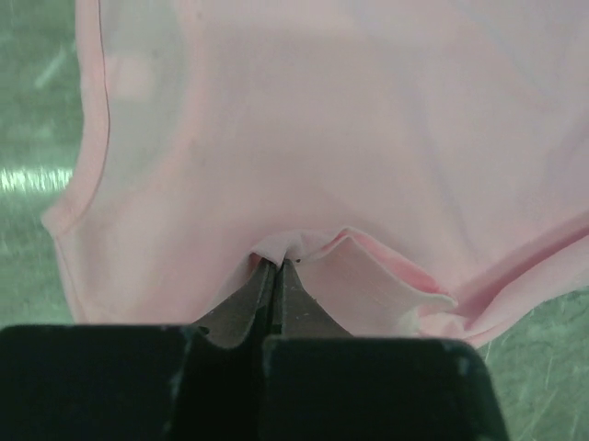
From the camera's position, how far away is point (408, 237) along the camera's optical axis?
27.4cm

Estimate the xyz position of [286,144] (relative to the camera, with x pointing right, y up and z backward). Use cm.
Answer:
(-0.4, 5.3, -24.4)

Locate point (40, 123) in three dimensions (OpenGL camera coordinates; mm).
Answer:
(-142, 56, -200)

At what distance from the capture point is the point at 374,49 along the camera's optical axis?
0.263m

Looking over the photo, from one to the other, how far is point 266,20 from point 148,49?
7.9cm

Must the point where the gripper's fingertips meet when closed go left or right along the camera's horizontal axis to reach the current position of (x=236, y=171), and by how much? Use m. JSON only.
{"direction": "left", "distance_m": 0.031}

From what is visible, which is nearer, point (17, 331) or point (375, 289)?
point (17, 331)

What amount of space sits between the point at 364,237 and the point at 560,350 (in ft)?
0.776

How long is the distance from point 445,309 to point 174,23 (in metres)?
0.277

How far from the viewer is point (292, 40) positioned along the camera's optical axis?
244 millimetres

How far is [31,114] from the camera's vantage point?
0.199 m

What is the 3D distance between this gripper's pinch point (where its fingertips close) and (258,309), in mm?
58

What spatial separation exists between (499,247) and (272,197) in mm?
201

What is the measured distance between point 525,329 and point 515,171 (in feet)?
0.458

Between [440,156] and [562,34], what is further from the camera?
[562,34]

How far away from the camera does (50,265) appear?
202 mm

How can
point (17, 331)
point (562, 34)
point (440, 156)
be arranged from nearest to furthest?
1. point (17, 331)
2. point (440, 156)
3. point (562, 34)

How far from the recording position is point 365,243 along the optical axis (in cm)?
24.7

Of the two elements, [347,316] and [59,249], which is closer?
[59,249]

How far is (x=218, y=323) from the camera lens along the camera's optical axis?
8.1 cm

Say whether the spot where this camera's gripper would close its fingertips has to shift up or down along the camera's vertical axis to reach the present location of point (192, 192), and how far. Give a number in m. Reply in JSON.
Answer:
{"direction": "up", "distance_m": 0.037}

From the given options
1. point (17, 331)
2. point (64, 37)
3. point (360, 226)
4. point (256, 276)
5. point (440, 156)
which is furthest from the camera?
point (440, 156)

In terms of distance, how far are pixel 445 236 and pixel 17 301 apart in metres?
0.290

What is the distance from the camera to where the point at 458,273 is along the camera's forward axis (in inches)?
11.40

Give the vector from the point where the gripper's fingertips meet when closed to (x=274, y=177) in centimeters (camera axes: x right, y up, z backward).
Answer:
(-0.6, 4.8, -9.3)

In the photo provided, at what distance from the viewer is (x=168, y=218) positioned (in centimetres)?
22.2

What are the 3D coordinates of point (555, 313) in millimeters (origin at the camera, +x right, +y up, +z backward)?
(239, -83, -325)
